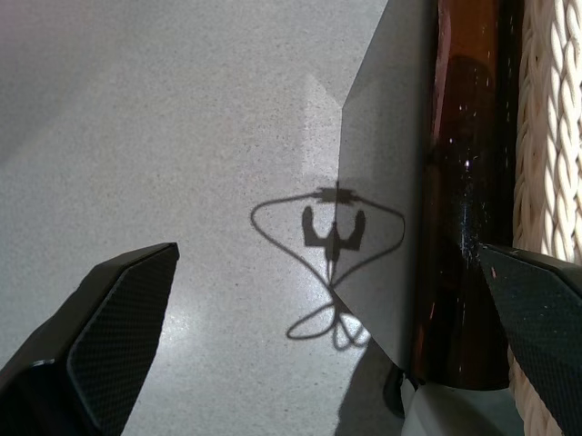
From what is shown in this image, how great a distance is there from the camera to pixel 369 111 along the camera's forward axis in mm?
341

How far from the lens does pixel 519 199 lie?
0.523 feet

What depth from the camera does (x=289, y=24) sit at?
0.57 metres

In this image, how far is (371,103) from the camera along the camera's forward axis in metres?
0.33

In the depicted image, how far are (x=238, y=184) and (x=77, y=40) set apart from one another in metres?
0.41

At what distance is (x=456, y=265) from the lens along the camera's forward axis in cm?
17.3

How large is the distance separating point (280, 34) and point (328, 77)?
108mm

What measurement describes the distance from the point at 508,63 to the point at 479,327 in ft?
0.42

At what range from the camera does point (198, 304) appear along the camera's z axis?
579 millimetres

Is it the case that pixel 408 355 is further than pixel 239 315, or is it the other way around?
pixel 239 315

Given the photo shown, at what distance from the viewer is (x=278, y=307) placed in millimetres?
557

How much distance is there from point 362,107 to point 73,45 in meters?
0.58

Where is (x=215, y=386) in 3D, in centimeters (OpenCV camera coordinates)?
(-11.7, 26.8, 56.8)

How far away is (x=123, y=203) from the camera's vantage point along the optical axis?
0.61m

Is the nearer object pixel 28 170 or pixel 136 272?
pixel 136 272

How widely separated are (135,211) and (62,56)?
329mm

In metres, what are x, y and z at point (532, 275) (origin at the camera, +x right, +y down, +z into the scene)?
(0.059, 0.014, 0.086)

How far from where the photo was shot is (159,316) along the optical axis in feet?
0.31

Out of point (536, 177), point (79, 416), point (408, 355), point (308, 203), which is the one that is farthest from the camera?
point (308, 203)

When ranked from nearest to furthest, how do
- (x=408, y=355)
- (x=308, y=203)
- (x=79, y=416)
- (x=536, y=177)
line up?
(x=79, y=416) < (x=536, y=177) < (x=408, y=355) < (x=308, y=203)

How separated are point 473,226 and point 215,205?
46.0 centimetres

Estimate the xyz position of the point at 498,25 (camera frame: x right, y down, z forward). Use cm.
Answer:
(10.3, -9.6, 17.3)

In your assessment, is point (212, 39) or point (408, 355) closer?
point (408, 355)
